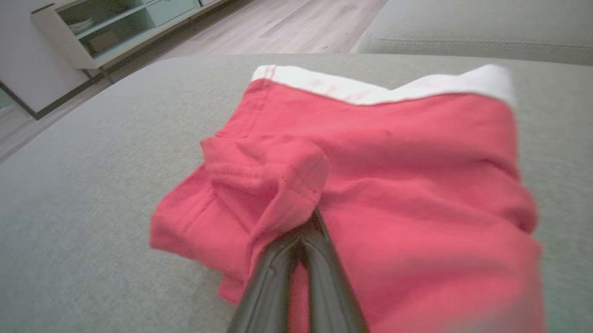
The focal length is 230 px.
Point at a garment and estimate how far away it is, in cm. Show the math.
Position in the image: (370, 185)
Edge pixels: (163, 198), (533, 198)
Apparent size = 533 − 163 = 370 px
Actual size ≈ 15.7 cm
Distance = focal length × actual size / apparent size = 230 × 15.7 / 370 = 9.8 cm
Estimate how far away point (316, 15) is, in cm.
159.1
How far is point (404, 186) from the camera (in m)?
0.092
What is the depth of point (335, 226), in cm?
9.1
